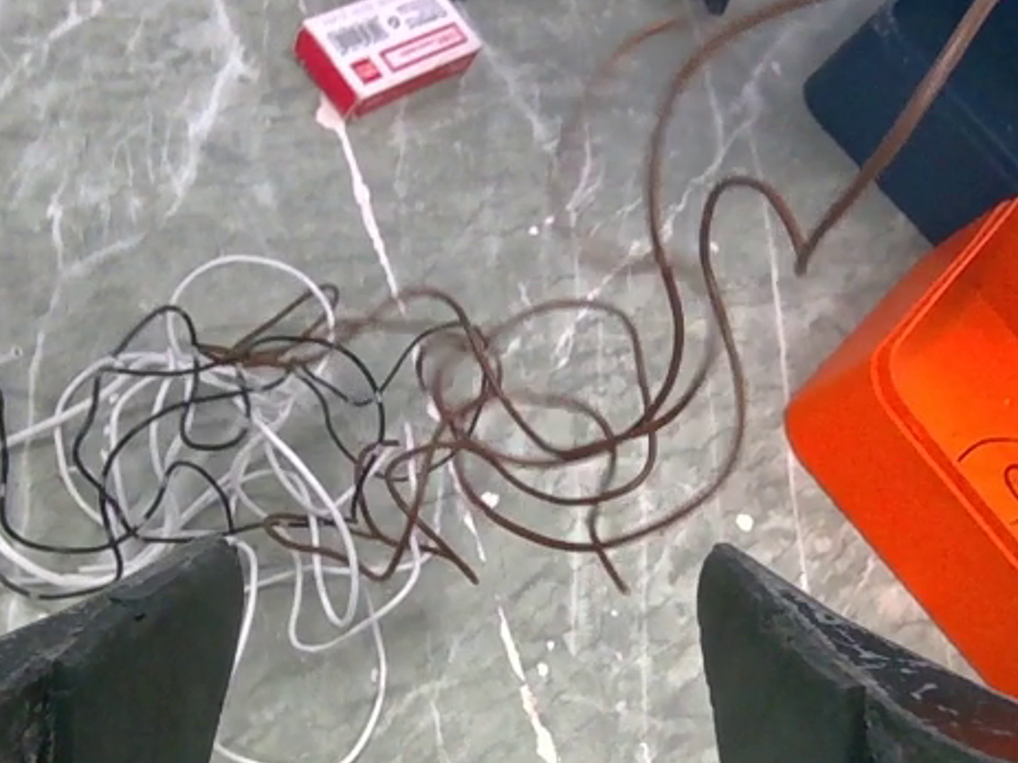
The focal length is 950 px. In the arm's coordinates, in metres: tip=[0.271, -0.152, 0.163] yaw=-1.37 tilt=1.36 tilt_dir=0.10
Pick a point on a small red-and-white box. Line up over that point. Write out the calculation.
Small red-and-white box: at (388, 45)
Going straight down, the gripper lands at: (260, 713)
Error right in the picture: about 0.014 m
Error up in the picture: about 0.252 m
Picture right, in the arm's axes = (cos(yaw), sin(yaw)) = (cos(-1.37), sin(-1.37)) = (0.199, -0.980)
Picture up, in the arm's axes = (-sin(yaw), cos(yaw)) = (0.980, 0.199)
Move = error right * picture right + error up * picture up = 0.014 * (0.199, -0.980) + 0.252 * (0.980, 0.199) = (0.250, 0.036) m
Target = tip + move = (0.271, -0.152) + (0.250, 0.036) = (0.521, -0.116) m
Length of the move = sqrt(0.250^2 + 0.036^2) = 0.253 m
Lined up before moving (within 0.02 m)? 0.253 >= 0.02, so no
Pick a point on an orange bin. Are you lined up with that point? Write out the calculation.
Orange bin: at (1016, 440)
Going straight down, the gripper lands at: (260, 713)
Error right in the picture: about 0.322 m
Error up in the picture: about 0.144 m
Picture right, in the arm's axes = (cos(yaw), sin(yaw)) = (cos(-1.37), sin(-1.37)) = (0.199, -0.980)
Picture up, in the arm's axes = (-sin(yaw), cos(yaw)) = (0.980, 0.199)
Move = error right * picture right + error up * picture up = 0.322 * (0.199, -0.980) + 0.144 * (0.980, 0.199) = (0.205, -0.287) m
Target = tip + move = (0.271, -0.152) + (0.205, -0.287) = (0.476, -0.439) m
Length of the move = sqrt(0.205^2 + (-0.287)^2) = 0.353 m
Lined up (within 0.02 m)? 0.353 >= 0.02, so no
